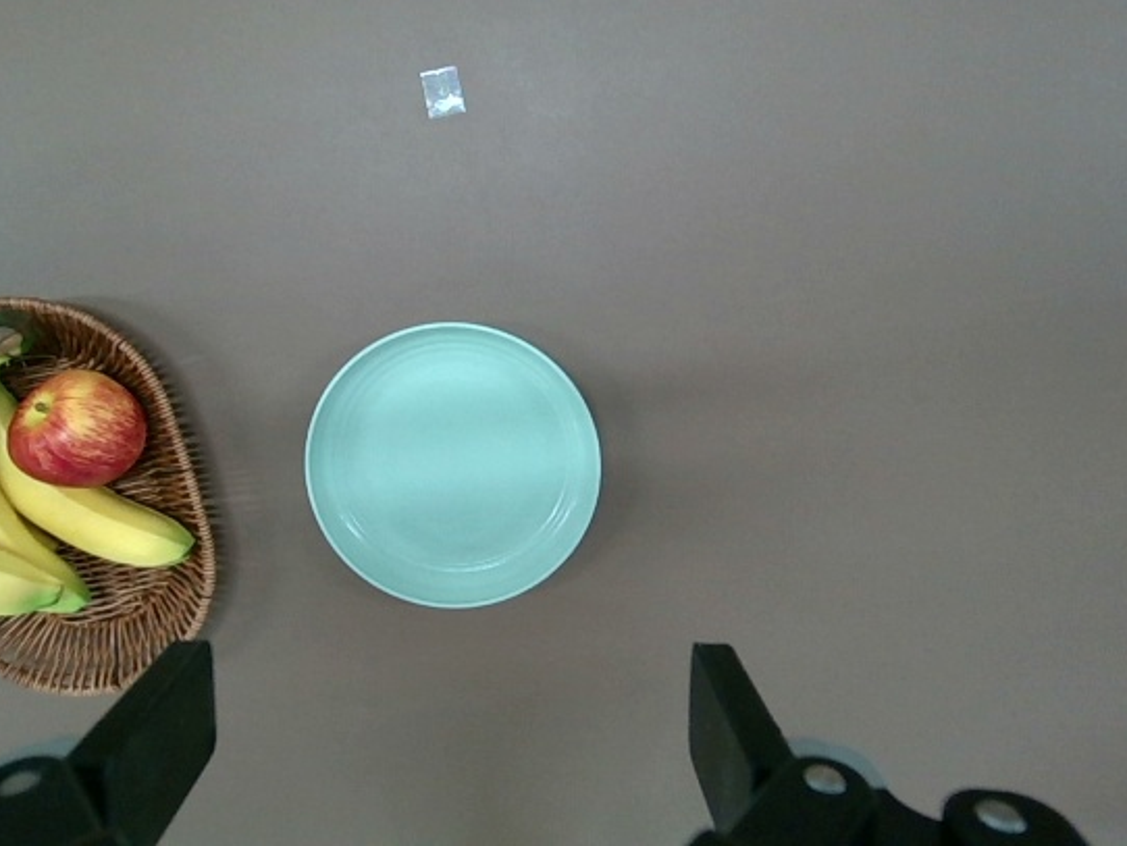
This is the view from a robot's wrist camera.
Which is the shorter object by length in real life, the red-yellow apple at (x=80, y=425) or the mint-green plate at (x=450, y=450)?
The red-yellow apple
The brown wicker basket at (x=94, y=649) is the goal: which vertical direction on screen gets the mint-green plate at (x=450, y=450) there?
Down
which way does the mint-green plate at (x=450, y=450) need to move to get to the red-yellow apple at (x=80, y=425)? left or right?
Left
